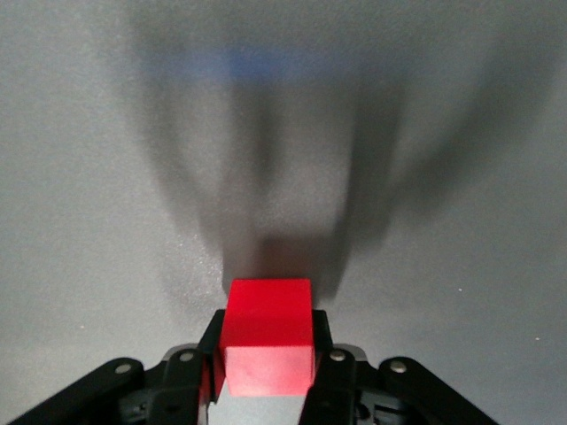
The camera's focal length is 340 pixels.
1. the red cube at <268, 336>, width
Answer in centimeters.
roughly 3.5 centimeters
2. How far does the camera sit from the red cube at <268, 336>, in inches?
roughly 5.1 inches
